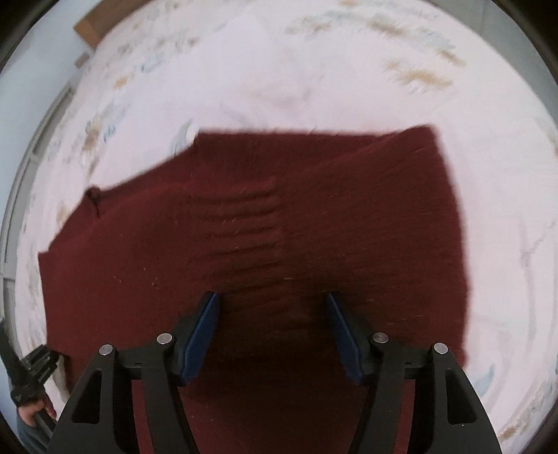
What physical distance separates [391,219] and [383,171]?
1.26 inches

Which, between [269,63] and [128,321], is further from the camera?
[269,63]

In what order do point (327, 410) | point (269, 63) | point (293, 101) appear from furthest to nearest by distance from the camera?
point (269, 63)
point (293, 101)
point (327, 410)

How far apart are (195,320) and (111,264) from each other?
13.2cm

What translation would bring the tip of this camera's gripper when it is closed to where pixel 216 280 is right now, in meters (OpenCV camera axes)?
(-0.039, -0.009, 0.004)

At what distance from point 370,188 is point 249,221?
0.263 ft

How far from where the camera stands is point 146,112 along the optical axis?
22.6 cm

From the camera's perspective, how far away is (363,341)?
73mm

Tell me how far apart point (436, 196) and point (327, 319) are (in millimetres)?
102

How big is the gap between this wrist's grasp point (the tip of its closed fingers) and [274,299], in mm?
7

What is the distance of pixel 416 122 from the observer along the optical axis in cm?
13.9

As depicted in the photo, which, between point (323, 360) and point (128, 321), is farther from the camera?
point (128, 321)

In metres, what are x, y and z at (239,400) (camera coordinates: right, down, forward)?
(-0.024, 0.107, 0.112)

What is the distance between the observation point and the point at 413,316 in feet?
0.334

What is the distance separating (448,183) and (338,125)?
0.098 metres

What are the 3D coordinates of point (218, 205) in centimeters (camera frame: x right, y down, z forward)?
(-4.0, -2.3, 14.5)

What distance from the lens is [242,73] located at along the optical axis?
19.8cm

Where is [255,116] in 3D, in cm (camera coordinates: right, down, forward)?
(-1.9, -11.2, 17.5)

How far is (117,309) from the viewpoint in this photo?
14.4 cm

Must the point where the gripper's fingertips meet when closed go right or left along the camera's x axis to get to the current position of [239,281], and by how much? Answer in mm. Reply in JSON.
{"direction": "left", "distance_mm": 24}

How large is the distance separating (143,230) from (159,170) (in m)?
0.062

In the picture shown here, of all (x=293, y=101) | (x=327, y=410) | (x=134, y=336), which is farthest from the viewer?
(x=293, y=101)

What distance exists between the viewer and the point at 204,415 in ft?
0.371

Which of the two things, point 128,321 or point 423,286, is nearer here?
point 423,286

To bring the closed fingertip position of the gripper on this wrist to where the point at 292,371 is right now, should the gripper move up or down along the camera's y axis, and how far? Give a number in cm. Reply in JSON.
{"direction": "down", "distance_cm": 4.3}

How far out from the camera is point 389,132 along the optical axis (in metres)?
0.139

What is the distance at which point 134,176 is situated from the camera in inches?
7.51
